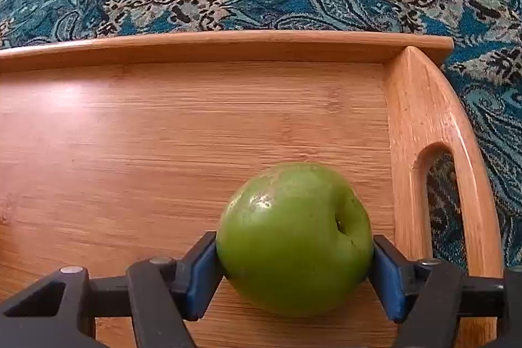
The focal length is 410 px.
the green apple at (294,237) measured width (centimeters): 4.6
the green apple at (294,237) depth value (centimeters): 11.1
